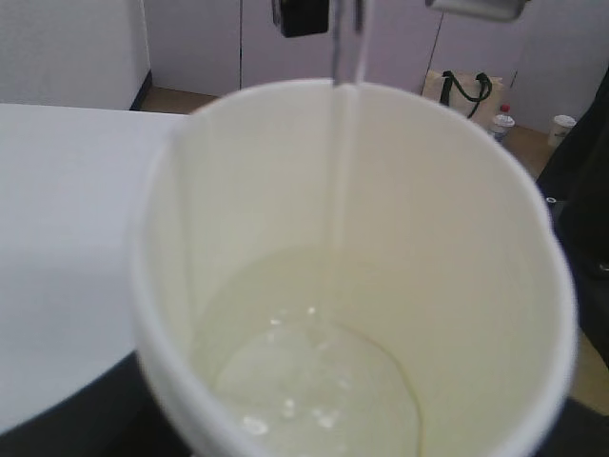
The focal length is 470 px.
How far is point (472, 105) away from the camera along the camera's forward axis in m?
2.01

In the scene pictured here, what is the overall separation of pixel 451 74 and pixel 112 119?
1778 millimetres

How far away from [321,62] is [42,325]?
1690 mm

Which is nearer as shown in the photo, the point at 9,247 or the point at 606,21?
the point at 9,247

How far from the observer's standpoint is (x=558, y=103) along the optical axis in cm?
208.4

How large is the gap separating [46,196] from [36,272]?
79mm

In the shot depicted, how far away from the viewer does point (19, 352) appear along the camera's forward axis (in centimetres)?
24.2

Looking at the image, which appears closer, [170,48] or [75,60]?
[75,60]

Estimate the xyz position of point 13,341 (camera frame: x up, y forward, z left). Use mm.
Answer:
(-67, 247, 152)

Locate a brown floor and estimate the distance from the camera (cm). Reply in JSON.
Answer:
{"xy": [166, 98], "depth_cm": 187.8}

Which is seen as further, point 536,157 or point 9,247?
point 536,157

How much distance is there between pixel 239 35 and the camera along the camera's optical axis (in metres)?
1.74

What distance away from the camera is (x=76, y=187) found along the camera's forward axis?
355 millimetres

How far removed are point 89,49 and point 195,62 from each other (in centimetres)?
61.0

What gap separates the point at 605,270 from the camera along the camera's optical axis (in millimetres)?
296

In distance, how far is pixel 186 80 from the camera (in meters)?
1.86

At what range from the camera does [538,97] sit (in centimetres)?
207.0

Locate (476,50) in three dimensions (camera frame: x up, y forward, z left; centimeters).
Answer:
(66.3, 193.2, -70.3)

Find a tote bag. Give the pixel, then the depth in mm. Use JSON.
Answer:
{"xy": [466, 93], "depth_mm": 1994}
